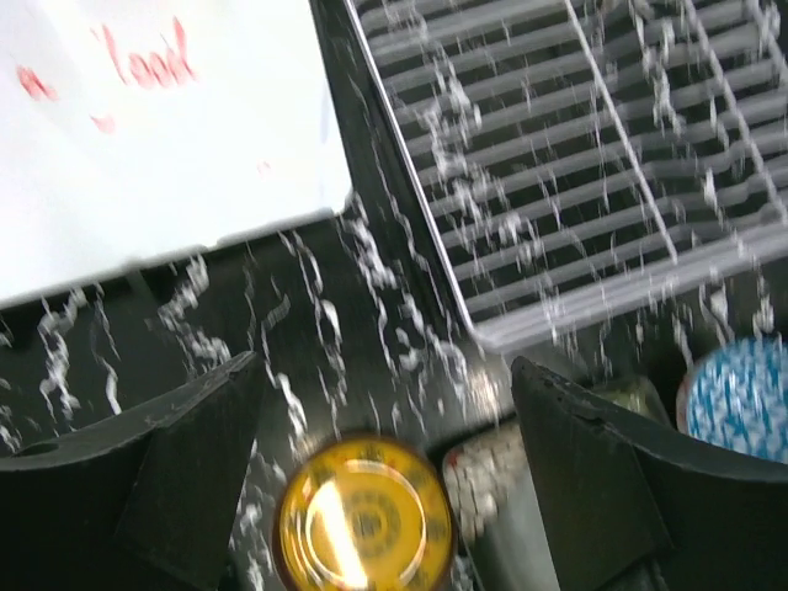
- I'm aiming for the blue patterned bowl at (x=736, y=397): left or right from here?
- right
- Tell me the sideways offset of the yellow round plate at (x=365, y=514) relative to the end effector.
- left: 24 millimetres
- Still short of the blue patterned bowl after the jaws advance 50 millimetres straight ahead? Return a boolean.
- true
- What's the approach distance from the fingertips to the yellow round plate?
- approximately 39 millimetres
